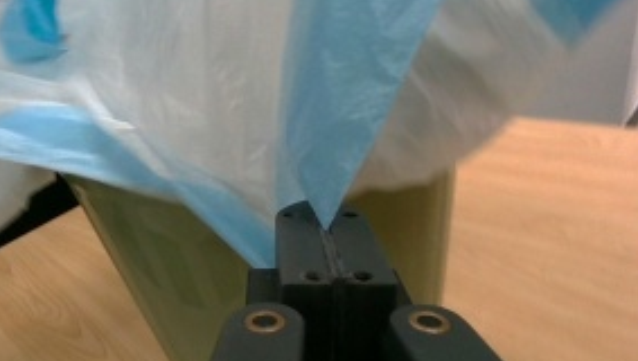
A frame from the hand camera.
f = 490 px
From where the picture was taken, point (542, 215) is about 0.42 meters away.
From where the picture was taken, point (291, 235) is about 0.10 meters away.
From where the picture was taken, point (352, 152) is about 0.11 meters away.
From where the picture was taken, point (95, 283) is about 0.42 meters away.
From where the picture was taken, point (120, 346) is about 0.34 meters away.
